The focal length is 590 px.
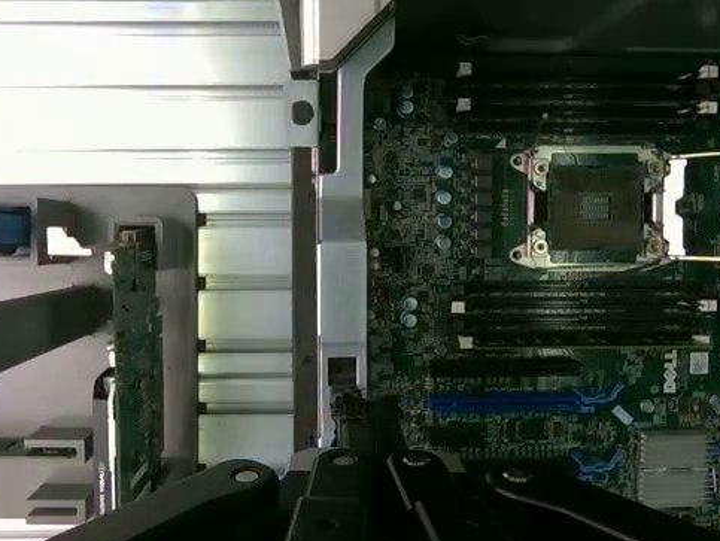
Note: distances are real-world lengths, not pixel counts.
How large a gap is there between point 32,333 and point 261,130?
174 mm

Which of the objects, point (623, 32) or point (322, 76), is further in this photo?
point (623, 32)

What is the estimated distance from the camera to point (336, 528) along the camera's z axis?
0.278 feet

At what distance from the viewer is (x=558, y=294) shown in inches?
14.08

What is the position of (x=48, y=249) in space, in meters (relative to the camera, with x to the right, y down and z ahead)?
(-0.178, -0.012, 0.325)

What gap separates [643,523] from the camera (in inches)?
3.60

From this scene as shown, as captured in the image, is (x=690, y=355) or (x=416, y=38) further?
(x=690, y=355)

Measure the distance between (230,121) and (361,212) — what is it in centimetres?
18.4

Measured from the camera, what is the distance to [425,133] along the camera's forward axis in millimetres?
347

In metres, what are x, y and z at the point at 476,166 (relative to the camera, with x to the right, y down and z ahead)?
(0.068, -0.061, 0.344)

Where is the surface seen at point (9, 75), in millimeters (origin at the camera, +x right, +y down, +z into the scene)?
(-218, -122, 349)

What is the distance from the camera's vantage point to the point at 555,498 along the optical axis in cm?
10.0

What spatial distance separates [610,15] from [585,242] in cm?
12.8

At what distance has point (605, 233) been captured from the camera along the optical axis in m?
0.357

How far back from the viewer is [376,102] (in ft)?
1.126

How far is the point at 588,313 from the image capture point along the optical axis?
0.360 metres

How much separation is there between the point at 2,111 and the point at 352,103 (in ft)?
0.864

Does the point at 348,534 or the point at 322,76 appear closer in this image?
the point at 348,534

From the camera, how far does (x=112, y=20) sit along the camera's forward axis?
0.349 meters

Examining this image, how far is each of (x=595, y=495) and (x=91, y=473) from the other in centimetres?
34.5

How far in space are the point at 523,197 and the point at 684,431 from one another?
175mm

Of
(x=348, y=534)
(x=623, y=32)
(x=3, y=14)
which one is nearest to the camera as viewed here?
(x=348, y=534)

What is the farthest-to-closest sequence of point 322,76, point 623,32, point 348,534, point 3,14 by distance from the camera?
1. point 3,14
2. point 623,32
3. point 322,76
4. point 348,534
